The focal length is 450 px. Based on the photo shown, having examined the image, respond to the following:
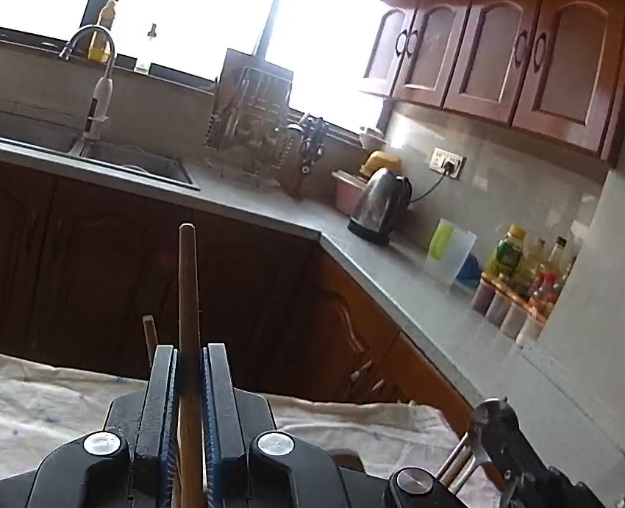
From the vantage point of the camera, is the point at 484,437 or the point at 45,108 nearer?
the point at 484,437

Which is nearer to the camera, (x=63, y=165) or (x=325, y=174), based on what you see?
(x=63, y=165)

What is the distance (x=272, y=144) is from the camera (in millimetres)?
1521

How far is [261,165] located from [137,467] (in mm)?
1531

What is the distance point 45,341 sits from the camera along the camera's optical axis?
43.62 inches

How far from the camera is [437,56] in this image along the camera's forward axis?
1.37 meters

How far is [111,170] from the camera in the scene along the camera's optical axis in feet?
3.38

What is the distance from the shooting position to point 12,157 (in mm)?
874

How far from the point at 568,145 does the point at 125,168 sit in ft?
3.64

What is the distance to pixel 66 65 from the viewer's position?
51.30 inches

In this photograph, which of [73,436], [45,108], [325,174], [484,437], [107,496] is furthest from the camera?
[325,174]

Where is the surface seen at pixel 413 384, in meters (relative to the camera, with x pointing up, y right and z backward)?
(-0.243, 0.202, -0.827)

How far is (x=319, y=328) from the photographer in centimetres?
116.5

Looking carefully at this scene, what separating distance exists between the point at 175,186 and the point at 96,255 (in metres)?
0.27

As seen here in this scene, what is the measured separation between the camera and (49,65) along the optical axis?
1279 millimetres

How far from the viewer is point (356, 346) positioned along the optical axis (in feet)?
3.34

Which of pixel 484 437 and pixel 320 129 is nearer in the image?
pixel 484 437

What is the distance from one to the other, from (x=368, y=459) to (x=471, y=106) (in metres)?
1.03

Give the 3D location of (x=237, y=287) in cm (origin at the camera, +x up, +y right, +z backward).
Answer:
(-9.4, -20.6, -124.9)

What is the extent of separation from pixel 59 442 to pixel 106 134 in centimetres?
132.4

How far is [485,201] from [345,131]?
2.465 ft

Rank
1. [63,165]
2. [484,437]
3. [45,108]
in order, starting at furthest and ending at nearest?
[45,108] > [63,165] > [484,437]

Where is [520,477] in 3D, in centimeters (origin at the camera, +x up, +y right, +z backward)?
(-10.8, 11.3, -19.3)
